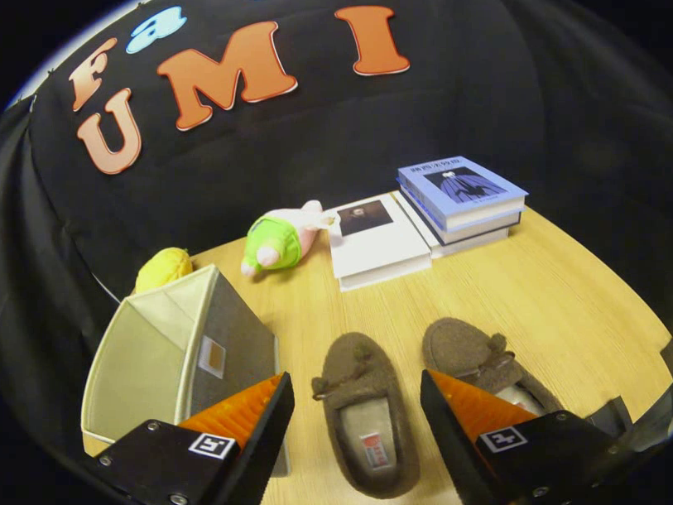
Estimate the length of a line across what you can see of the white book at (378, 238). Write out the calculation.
Actual size ≈ 15.7 cm
Edges: (331, 252), (414, 228)
Apparent size = sqrt((414 - 331)^2 + (252 - 228)^2) = 86 px
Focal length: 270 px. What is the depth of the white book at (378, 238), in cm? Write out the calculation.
Depth = focal length * actual size / apparent size = 270 * 15.7 / 86 = 49.3 cm
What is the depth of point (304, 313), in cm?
41.6
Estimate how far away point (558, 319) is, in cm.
26.8
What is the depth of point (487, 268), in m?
0.385
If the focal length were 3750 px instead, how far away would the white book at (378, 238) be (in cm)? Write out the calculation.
Depth = focal length * actual size / apparent size = 3750 * 15.7 / 86 = 684.6 cm
